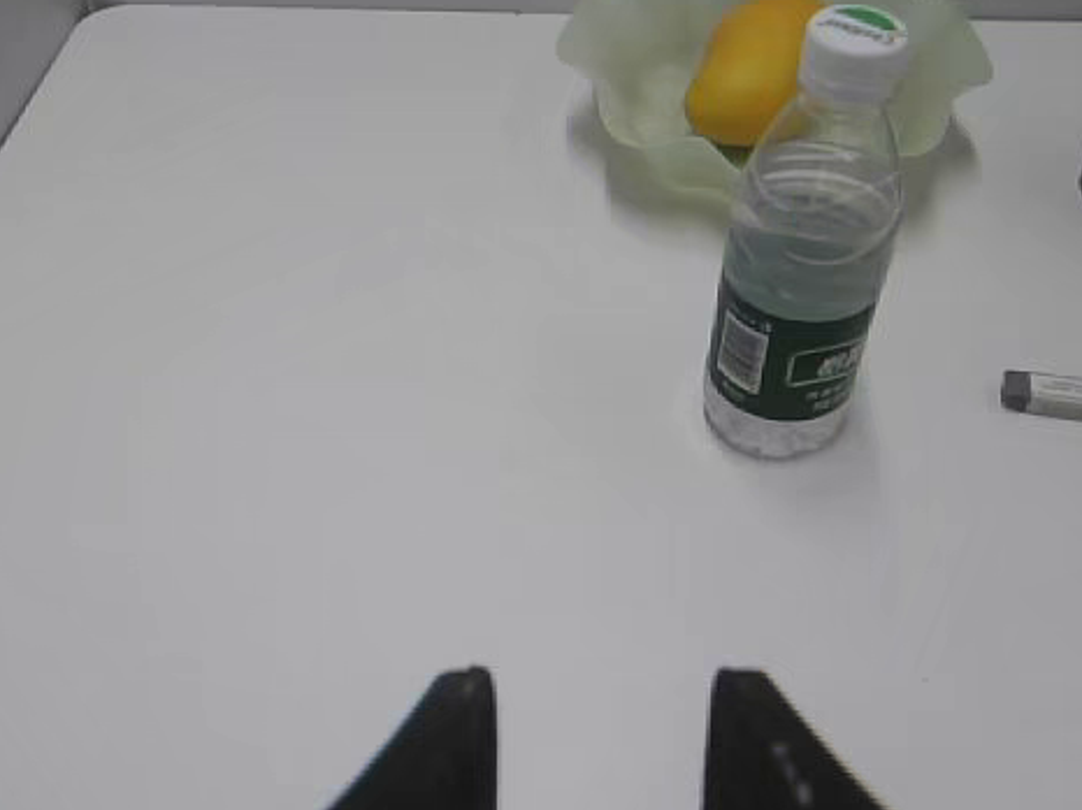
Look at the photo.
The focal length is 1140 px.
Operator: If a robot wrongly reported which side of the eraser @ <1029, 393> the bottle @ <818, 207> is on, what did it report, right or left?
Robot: right
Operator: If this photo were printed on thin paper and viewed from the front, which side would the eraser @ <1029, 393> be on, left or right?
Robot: right
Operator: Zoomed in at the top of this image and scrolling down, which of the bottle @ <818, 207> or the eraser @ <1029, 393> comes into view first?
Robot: the bottle
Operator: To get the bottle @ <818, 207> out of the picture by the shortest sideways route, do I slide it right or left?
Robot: right
